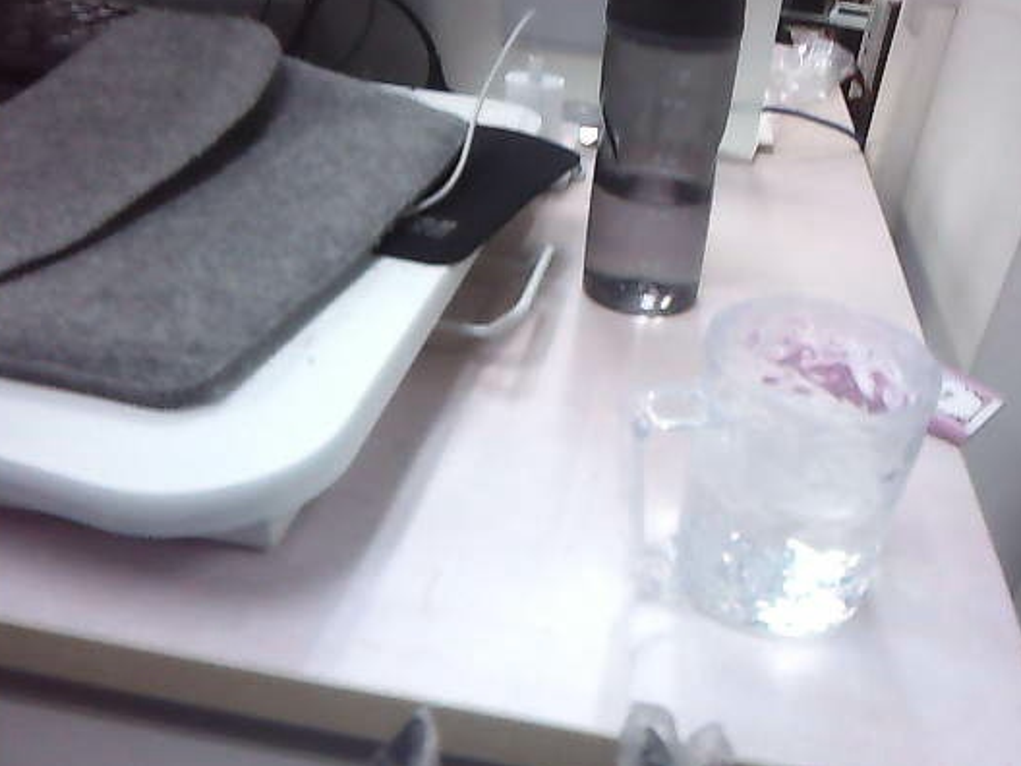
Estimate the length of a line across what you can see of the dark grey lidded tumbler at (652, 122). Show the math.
Actual size ~ 6.6 cm
Endpoints: (602, 112), (721, 137)
Size in pixels = sqrt((721 - 602)**2 + (137 - 112)**2) = 122 px
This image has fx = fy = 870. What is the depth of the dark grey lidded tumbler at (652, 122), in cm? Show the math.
Depth = focal length * actual size / size in pixels = 870 * 6.6 / 122 = 47.1 cm
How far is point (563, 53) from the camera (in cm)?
72.6
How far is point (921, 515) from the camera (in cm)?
38.3
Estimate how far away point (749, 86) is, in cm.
75.2
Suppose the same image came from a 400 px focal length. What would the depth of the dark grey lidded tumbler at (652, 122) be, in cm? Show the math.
Depth = focal length * actual size / size in pixels = 400 * 6.6 / 122 = 21.6 cm
